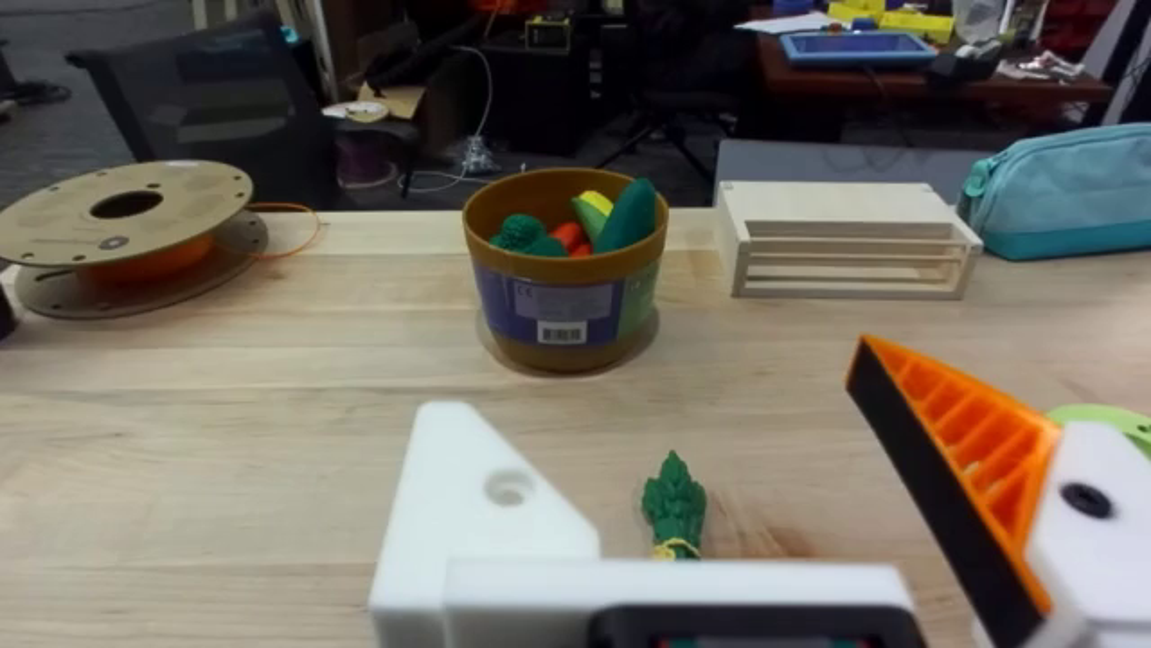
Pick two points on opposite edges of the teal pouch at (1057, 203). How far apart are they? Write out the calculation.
Physical size ~ 10.3 cm
Edge pixels: (1050, 135), (1063, 255)
Apparent size = sqrt((1063 - 1050)**2 + (255 - 135)**2) = 121 px
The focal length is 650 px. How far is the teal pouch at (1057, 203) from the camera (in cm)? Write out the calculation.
Distance = focal length * physical size / apparent size = 650 * 10.3 / 121 = 55.3 cm
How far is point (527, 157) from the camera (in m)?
3.09
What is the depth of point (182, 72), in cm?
132.6
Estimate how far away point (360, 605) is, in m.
0.32
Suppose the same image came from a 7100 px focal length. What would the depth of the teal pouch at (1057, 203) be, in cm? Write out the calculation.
Distance = focal length * physical size / apparent size = 7100 * 10.3 / 121 = 604.4 cm
